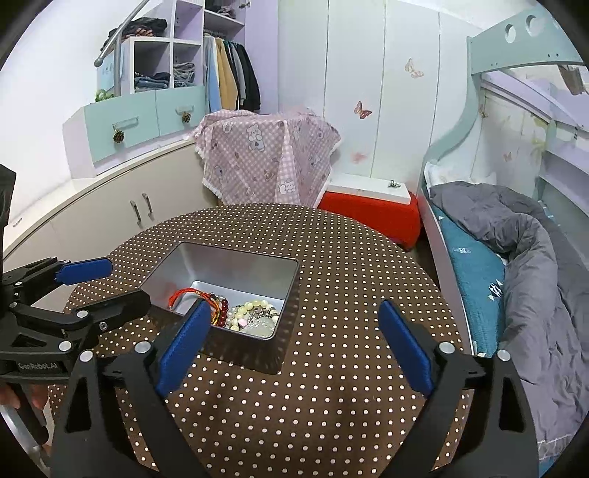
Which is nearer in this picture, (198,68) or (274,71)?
(198,68)

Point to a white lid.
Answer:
(365,186)

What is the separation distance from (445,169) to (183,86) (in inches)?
68.47

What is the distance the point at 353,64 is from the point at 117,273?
167.4cm

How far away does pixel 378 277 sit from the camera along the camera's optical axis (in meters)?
0.294

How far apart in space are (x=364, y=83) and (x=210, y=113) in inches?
40.38

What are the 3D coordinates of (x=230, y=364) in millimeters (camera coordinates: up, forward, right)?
(-122, 193, -62)

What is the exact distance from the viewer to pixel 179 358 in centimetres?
6.9

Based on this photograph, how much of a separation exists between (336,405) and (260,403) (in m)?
0.067

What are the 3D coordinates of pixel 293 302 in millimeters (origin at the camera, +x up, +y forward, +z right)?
(-61, 217, 0)

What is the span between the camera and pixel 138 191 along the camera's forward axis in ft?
2.412

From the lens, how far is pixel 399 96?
3.919 feet

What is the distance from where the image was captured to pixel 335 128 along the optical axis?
147.4cm

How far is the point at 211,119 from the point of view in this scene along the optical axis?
1.016 meters

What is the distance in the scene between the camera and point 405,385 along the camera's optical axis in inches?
6.52

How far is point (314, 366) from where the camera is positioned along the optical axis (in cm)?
19.3

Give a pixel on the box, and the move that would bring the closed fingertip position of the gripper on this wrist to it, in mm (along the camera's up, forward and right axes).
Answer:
[293, 291], offset (-9, 71, -2)

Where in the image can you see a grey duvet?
[530,250]

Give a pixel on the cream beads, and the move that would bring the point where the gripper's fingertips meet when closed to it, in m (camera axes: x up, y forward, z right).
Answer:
(254, 307), offset (-0.040, 0.118, -0.046)

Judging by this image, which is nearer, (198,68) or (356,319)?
(356,319)

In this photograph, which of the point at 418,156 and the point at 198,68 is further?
the point at 418,156
